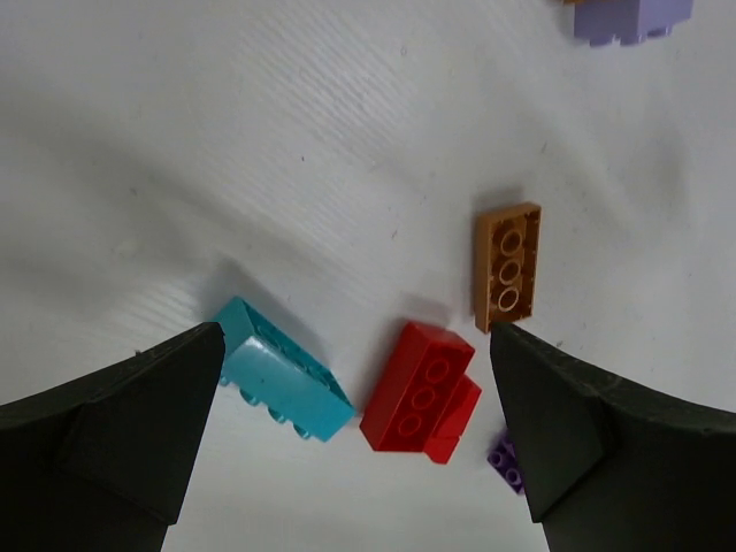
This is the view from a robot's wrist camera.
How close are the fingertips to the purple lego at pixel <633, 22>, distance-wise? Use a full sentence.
The separation between the fingertips and the purple lego at pixel <633, 22> measures 16.5cm.

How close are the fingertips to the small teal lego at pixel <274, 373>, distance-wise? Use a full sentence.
The separation between the fingertips and the small teal lego at pixel <274, 373> measures 3.8cm.

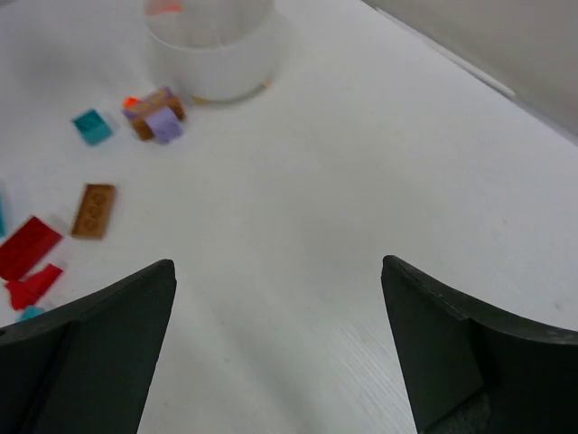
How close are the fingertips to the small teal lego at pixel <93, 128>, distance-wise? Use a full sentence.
The separation between the fingertips and the small teal lego at pixel <93, 128> measures 38.4cm.

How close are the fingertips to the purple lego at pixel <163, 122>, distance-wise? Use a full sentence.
The separation between the fingertips and the purple lego at pixel <163, 122> measures 32.4cm.

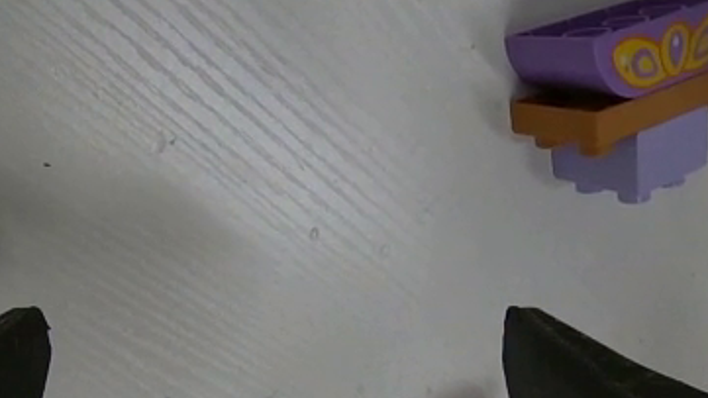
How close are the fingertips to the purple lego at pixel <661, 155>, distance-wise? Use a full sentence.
The separation between the fingertips and the purple lego at pixel <661, 155> measures 13.4cm.

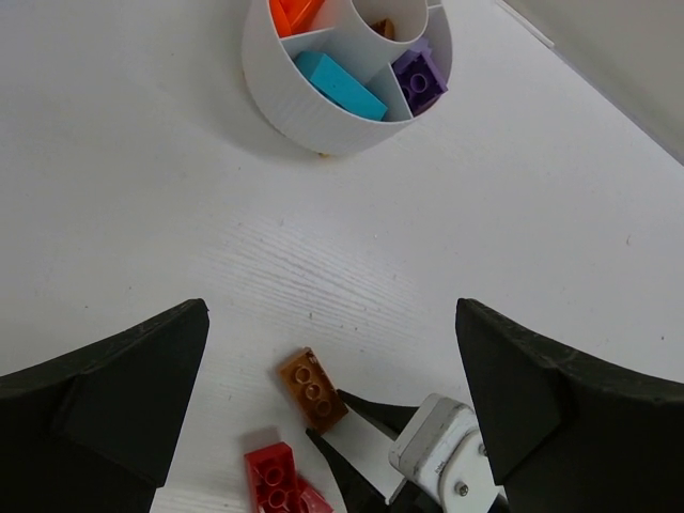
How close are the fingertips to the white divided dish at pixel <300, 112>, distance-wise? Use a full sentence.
The separation between the fingertips and the white divided dish measures 18.7cm.

